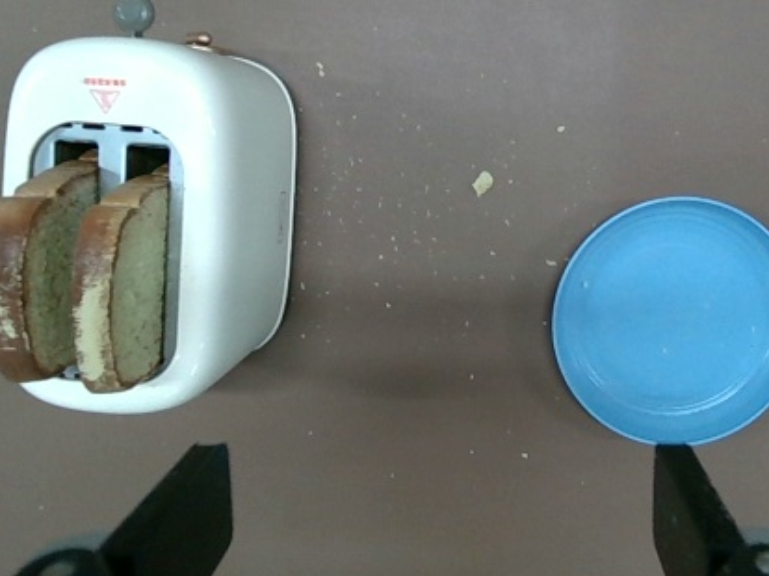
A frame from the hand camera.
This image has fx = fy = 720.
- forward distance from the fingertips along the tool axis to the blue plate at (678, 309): 41 centimeters
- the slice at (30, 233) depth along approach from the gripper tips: 19 centimeters
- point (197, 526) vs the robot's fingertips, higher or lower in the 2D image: lower
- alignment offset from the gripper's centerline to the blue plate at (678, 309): 16 centimeters to the right; 7 centimeters down
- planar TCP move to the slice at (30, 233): 21 centimeters to the left; 2 centimeters up
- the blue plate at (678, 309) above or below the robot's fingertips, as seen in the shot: above
